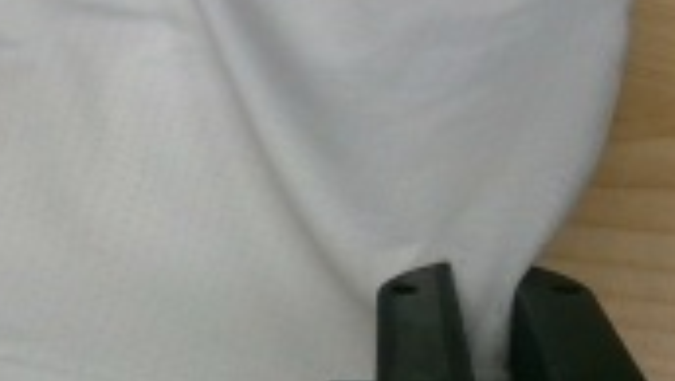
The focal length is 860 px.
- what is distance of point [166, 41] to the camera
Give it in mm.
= 189
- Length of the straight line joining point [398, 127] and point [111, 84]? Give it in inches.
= 2.4
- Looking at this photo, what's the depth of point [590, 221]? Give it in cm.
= 17.0
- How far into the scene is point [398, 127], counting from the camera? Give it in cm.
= 17.2
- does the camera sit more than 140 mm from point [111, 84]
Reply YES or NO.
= YES
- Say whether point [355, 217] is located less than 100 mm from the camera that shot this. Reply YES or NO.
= NO
